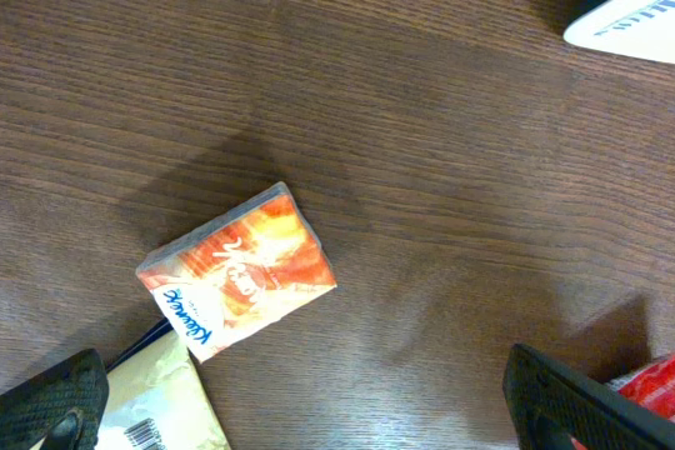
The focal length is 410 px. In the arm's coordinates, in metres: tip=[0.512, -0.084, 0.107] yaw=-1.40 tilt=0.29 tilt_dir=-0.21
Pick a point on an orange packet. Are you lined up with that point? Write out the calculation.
Orange packet: at (241, 270)
Where the gripper would land: (284, 268)
Offset right in the picture: about -0.018 m
Offset up in the picture: about 0.000 m
Picture right, in the arm's axes = (cos(yaw), sin(yaw)) = (cos(-1.40), sin(-1.40)) = (0.170, -0.985)
Picture up, in the arm's axes = (-sin(yaw), cos(yaw)) = (0.985, 0.170)
Move = offset right * picture right + offset up * picture up = -0.018 * (0.170, -0.985) + 0.000 * (0.985, 0.170) = (-0.003, 0.018) m
New position = tip + move = (0.512, -0.084) + (-0.003, 0.018) = (0.509, -0.066) m
Length of the move = sqrt((-0.003)^2 + 0.018^2) = 0.018 m
Lined up (within 0.02 m)? 0.018 < 0.02, so yes
